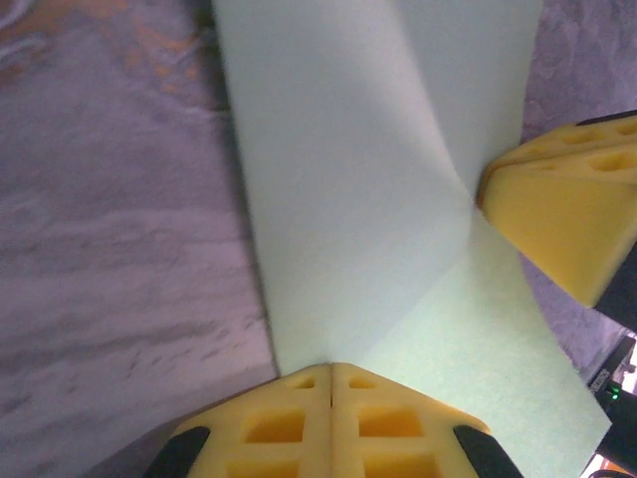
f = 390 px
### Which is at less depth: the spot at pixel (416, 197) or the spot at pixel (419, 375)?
the spot at pixel (416, 197)

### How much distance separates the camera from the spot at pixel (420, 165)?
roughly 93mm

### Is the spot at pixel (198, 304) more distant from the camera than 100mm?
no

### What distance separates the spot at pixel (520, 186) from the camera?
roughly 103mm

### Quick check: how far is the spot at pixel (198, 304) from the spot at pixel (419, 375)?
roughly 83mm

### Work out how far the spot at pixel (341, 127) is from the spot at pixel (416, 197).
roughly 31mm

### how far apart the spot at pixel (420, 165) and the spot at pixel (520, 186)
roughly 31mm

